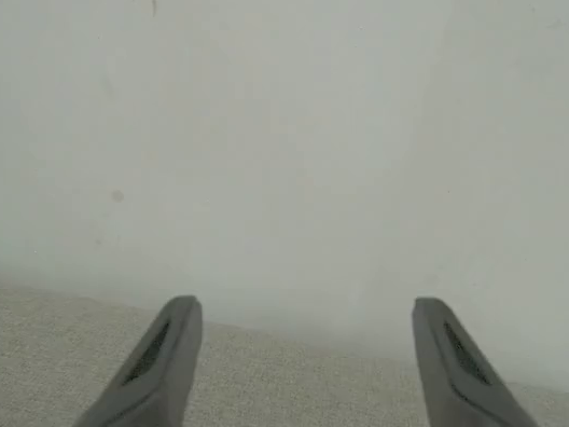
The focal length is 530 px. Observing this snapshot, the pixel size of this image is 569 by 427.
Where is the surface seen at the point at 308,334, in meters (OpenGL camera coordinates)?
(0.022, -0.110, -0.474)

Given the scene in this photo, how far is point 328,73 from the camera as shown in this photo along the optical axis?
0.37m

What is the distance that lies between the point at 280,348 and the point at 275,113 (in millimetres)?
168

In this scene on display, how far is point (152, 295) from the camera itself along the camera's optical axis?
482 mm

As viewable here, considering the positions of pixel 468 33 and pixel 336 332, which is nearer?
pixel 468 33

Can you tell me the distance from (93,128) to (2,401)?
0.710 feet

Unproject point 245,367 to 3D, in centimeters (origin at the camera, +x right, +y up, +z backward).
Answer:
(-2.5, -9.8, -33.5)

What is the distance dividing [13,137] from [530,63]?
38.7 cm

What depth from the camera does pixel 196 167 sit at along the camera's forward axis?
42.0 cm

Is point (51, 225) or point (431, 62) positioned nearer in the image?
point (431, 62)

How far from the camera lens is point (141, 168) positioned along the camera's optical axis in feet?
1.40

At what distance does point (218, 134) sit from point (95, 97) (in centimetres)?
9.5

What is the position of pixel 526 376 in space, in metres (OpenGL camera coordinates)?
(0.216, -0.146, -0.456)

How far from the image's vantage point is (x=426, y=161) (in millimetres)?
389

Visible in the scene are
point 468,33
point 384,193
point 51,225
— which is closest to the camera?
point 468,33

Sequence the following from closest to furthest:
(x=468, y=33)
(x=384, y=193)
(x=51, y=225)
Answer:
(x=468, y=33), (x=384, y=193), (x=51, y=225)

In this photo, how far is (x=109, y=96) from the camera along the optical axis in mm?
405

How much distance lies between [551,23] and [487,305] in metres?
0.22

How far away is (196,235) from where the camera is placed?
447 millimetres

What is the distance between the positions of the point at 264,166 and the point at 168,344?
0.32 m

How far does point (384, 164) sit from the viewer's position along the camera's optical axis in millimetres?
396

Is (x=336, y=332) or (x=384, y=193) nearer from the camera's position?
(x=384, y=193)

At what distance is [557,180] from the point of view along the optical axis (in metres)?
0.38
